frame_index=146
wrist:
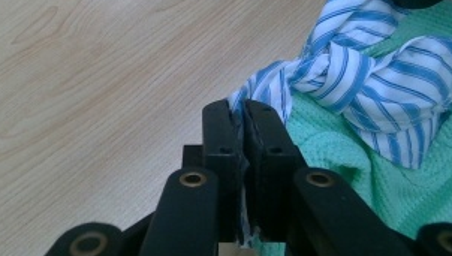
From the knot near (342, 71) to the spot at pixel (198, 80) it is 0.095 meters.
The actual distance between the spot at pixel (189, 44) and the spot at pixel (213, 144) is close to 0.131 meters.
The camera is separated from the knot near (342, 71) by 0.114 meters.
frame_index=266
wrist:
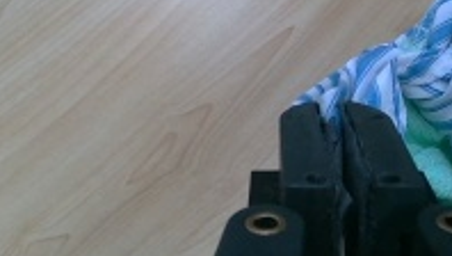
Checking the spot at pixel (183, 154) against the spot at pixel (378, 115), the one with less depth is the spot at pixel (378, 115).
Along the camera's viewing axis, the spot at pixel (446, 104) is 0.114 meters out.
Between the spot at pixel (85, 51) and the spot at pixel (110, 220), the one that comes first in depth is the spot at pixel (110, 220).
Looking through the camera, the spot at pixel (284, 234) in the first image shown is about 0.080 meters away.
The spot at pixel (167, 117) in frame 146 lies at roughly 0.179 meters from the camera.
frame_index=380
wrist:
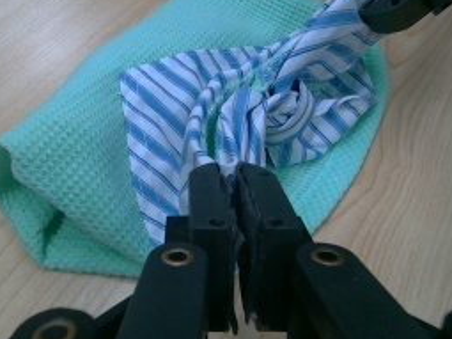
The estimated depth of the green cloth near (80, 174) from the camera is 0.129 meters.
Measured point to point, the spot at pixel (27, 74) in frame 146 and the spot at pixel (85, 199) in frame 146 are 0.085 meters apart.
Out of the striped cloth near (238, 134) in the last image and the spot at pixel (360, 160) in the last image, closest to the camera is the striped cloth near (238, 134) in the last image.
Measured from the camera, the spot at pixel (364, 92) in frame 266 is 0.111 meters away.
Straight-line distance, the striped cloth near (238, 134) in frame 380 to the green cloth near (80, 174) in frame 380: 0.056 meters.
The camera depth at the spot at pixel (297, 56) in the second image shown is 0.288 meters.
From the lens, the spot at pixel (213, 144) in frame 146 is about 0.082 meters away.
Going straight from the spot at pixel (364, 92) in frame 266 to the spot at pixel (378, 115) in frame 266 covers 0.019 meters.
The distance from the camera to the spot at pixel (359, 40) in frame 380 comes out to 0.145 meters.
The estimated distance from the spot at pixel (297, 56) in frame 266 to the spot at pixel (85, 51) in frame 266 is 0.131 meters.
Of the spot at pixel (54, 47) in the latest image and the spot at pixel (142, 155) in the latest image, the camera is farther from the spot at pixel (54, 47) in the latest image.
